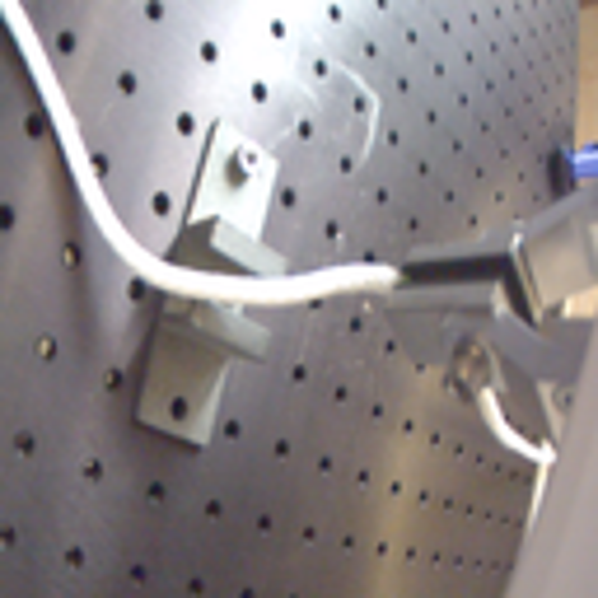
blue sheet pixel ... Blue sheet not found.
sensor-to-surface at (x=133, y=464) distance (inches) ... 6
distance camera to the fixture at pixel (x=212, y=315) (inches) ... 6
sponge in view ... No.
